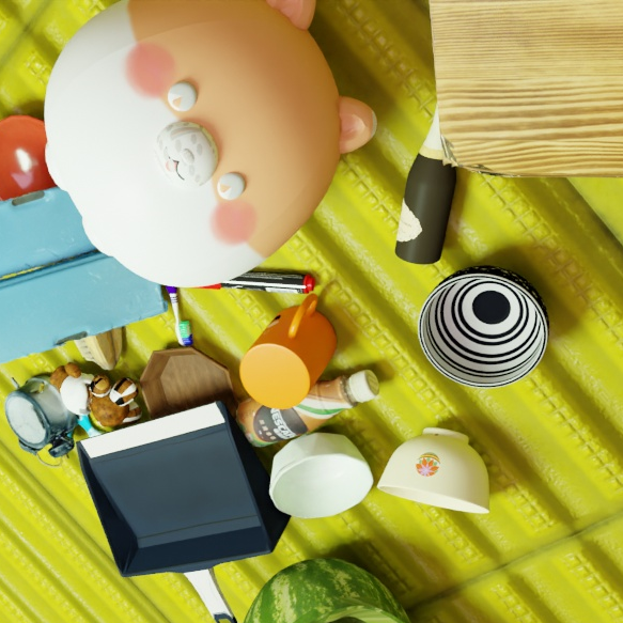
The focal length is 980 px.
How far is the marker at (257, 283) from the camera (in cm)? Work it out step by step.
Opposite edges: (199, 287), (313, 290)
True span across the line of sight: about 12.5 cm
Span in pixels = sqrt((313 - 199)^2 + (290 - 287)^2) = 114 px
Distance = focal length * true span / span in pixels = 980 * 12.5 / 114 = 107.5 cm
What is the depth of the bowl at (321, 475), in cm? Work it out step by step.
Opposite edges: (270, 476), (373, 477)
True span across the line of sight: about 11.7 cm
Span in pixels = sqrt((373 - 270)^2 + (477 - 476)^2) = 103 px
Distance = focal length * true span / span in pixels = 980 * 11.7 / 103 = 111.3 cm
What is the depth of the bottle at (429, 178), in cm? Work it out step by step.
Opposite edges: (438, 113), (408, 262)
True span across the line of sight: about 14.2 cm
Span in pixels = sqrt((438 - 408)^2 + (262 - 113)^2) = 152 px
Distance = focal length * true span / span in pixels = 980 * 14.2 / 152 = 91.6 cm
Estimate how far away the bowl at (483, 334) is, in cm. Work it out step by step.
Opposite edges: (417, 326), (549, 327)
True span across the line of sight: about 12.9 cm
Span in pixels = sqrt((549 - 417)^2 + (327 - 326)^2) = 132 px
Distance = focal length * true span / span in pixels = 980 * 12.9 / 132 = 95.8 cm
